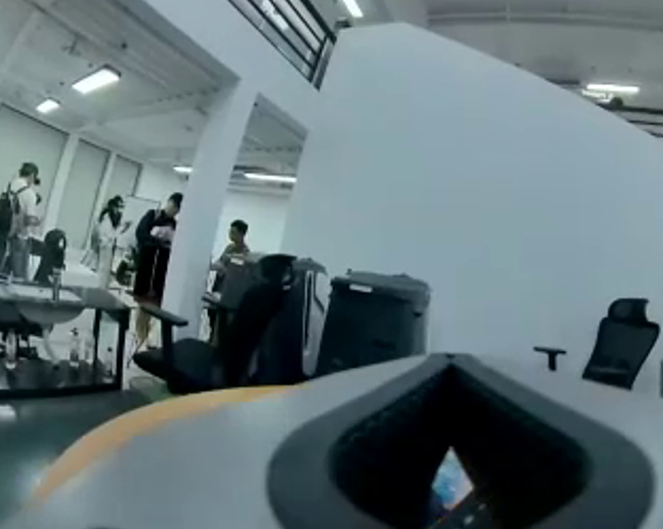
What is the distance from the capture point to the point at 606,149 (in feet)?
5.53

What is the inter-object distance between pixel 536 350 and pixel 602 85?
21.795ft

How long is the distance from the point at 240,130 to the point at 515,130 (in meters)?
2.21

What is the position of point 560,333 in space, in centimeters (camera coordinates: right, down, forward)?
(153.2, 56.3, 186.6)

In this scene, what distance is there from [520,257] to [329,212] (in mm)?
1659

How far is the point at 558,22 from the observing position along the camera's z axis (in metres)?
3.53

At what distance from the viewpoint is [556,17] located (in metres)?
3.49

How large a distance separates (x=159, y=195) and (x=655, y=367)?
297.64 inches

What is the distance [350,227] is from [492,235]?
1188 mm

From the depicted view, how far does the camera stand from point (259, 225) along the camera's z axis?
6.02m

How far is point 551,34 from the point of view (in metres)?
3.90

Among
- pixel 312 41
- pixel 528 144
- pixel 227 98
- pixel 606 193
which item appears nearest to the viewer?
pixel 606 193

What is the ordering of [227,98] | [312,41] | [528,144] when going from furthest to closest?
[312,41], [227,98], [528,144]

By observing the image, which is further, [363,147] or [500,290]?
[363,147]

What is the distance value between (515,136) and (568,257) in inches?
41.67

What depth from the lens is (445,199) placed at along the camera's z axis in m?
2.34

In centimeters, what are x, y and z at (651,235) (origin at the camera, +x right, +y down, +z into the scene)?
(224.1, -9.8, 153.2)

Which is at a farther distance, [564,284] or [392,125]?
[392,125]

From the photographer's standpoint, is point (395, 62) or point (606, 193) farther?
point (395, 62)

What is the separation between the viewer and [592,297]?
5.776ft

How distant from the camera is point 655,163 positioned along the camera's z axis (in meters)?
1.48

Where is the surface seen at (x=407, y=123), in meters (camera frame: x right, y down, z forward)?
(0.609, -1.223, 2.561)

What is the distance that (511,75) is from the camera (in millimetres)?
2088
